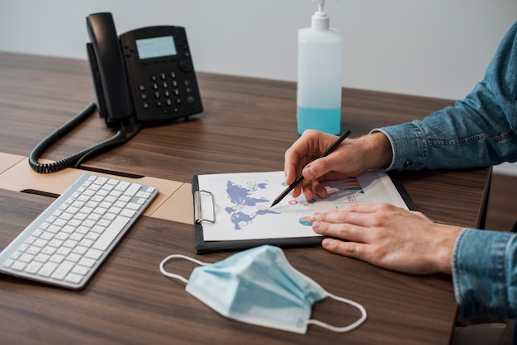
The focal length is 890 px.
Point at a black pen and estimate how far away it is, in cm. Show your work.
Location: (301, 176)
Endpoints: (269, 207), (349, 130)
Size in the image = √((349 − 269)² + (207 − 130)²) = 111 px
True size ≈ 15.4 cm
Distance = focal length × true size / size in the image = 890 × 15.4 / 111 = 123.5 cm
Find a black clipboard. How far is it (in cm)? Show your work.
Location: (252, 243)
Endpoints: (194, 230), (415, 209)
Size in the image = √((415 − 194)² + (230 − 209)²) = 222 px
True size ≈ 27.5 cm
Distance = focal length × true size / size in the image = 890 × 27.5 / 222 = 110.2 cm
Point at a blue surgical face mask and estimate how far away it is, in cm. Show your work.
Location: (259, 290)
Endpoints: (160, 265), (365, 316)
Size in the image = √((365 − 160)² + (316 − 265)²) = 211 px
True size ≈ 24.0 cm
Distance = focal length × true size / size in the image = 890 × 24.0 / 211 = 101.2 cm
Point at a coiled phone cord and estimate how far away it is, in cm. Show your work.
Location: (78, 154)
Endpoints: (29, 162), (139, 127)
Size in the image = √((139 − 29)² + (162 − 127)²) = 115 px
True size ≈ 17.3 cm
Distance = focal length × true size / size in the image = 890 × 17.3 / 115 = 133.9 cm
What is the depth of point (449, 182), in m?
1.254
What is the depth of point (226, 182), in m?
1.242
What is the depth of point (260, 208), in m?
1.174
